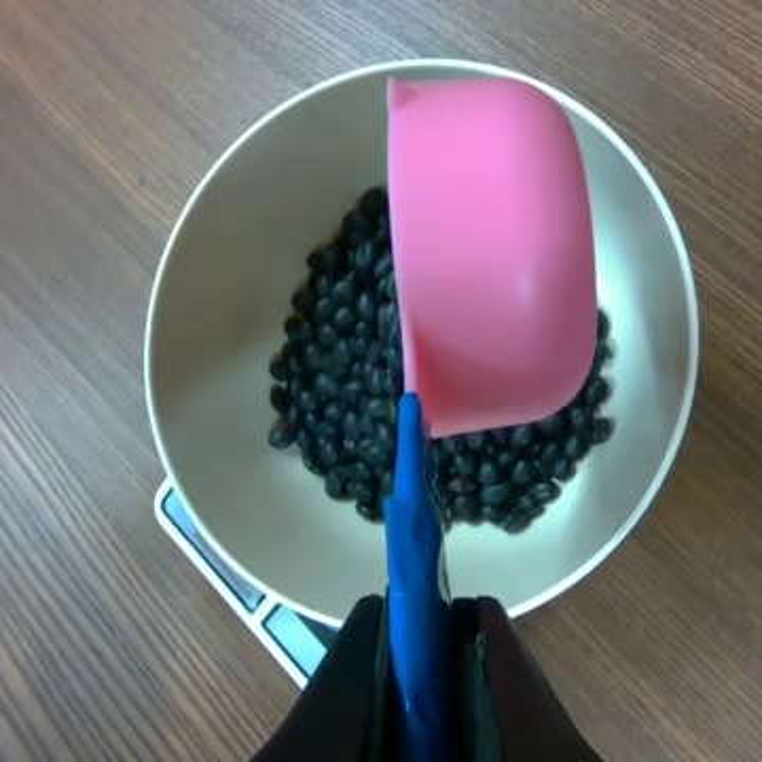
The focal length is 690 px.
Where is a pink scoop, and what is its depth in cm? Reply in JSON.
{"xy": [490, 202], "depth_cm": 12.6}
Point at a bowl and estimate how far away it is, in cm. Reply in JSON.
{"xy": [278, 191], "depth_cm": 23.8}
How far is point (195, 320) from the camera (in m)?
0.235
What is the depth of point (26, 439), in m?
0.364
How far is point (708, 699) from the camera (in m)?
0.260
